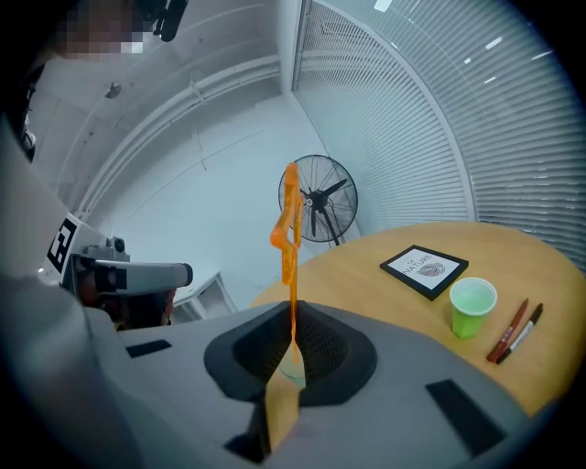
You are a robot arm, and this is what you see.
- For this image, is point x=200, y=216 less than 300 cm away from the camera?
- yes
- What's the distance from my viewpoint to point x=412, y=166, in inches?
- approx. 21.2 in
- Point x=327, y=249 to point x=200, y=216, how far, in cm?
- approx. 161.3 cm
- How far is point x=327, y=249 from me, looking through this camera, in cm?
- approx. 164.4 cm
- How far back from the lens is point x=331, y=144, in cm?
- approx. 115.9 cm
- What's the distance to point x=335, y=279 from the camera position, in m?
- approx. 0.456 m
